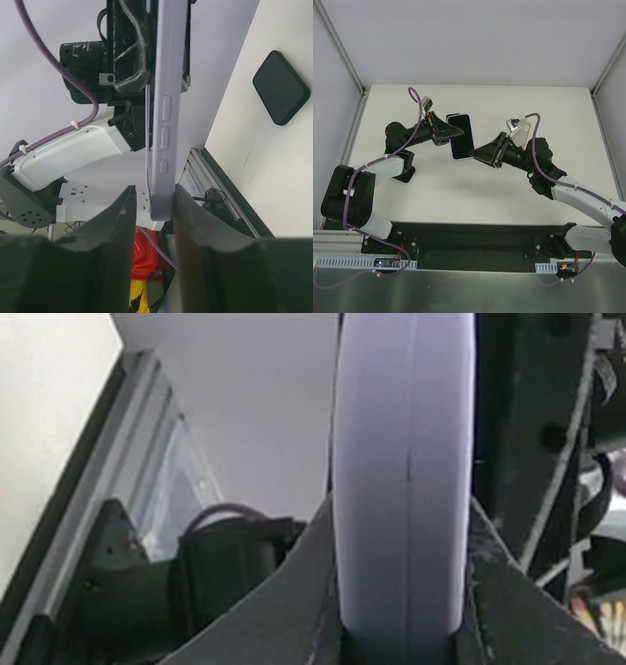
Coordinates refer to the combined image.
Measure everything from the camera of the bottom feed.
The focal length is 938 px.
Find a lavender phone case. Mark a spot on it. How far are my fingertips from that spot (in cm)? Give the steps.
Where the fingertips would meet: pixel (405, 509), depth ≈ 14.9 cm
Lavender phone case: pixel (405, 411), depth ≈ 8.7 cm
Forward = object depth - fingertip depth = 8.7 - 14.9 = -6.2 cm
Right of the fingertips ≈ 0.1 cm
Down from the fingertips ≈ -1.6 cm
Distance = √(forward² + right² + down²) = √((-6.2)² + 0.1² + (-1.6)²) = 6.4 cm
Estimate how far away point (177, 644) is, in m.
0.58
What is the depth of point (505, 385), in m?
0.26
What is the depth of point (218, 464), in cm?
93.0
